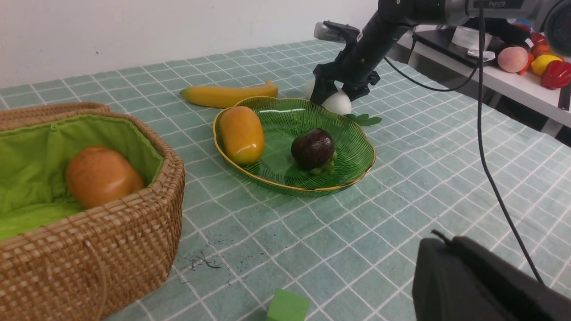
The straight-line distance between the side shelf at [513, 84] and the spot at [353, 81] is eighty-three centimetres.
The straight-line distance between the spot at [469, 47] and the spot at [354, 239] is one hundred five centimetres.
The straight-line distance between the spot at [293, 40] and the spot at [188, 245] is seventy-eight centimetres.
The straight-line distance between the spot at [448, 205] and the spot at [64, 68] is seventy centimetres.
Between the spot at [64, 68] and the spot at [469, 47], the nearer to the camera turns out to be the spot at [64, 68].
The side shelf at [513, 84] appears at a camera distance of one hundred twenty-four centimetres.
